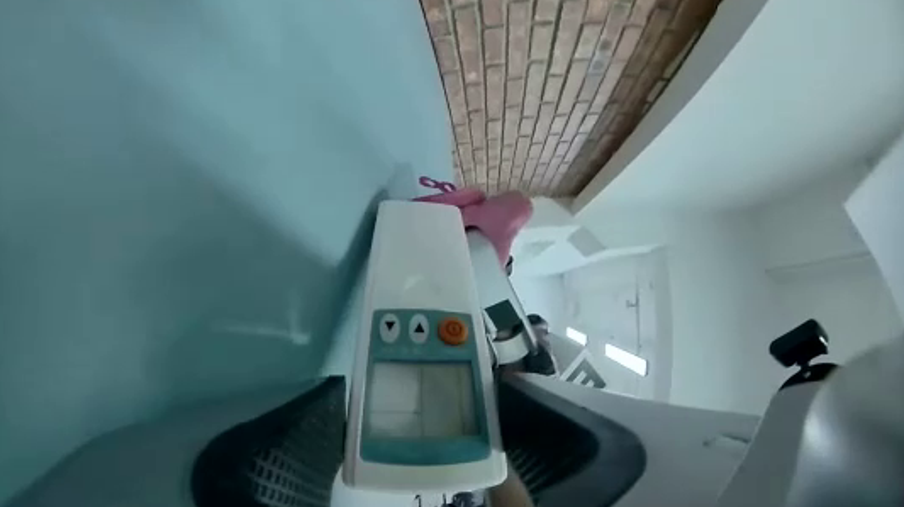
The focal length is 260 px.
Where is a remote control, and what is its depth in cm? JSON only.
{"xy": [421, 353], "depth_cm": 9.2}
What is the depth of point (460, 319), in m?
0.10
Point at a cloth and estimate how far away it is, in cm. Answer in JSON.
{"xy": [477, 207], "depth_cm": 19.5}
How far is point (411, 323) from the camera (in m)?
0.10
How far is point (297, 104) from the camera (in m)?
0.10
